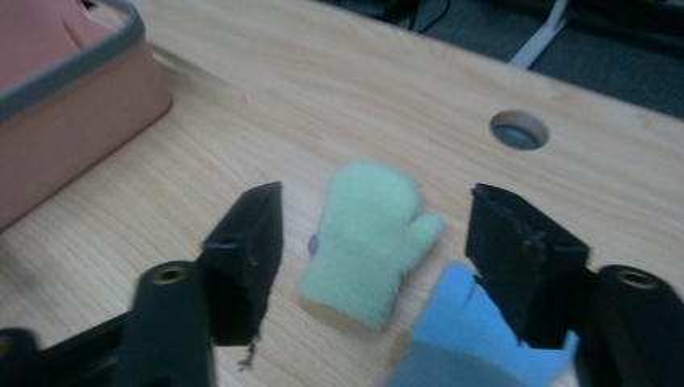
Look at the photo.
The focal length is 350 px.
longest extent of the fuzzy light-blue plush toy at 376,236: 10.2 centimeters.
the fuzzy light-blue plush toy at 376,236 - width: 6.9 centimeters.
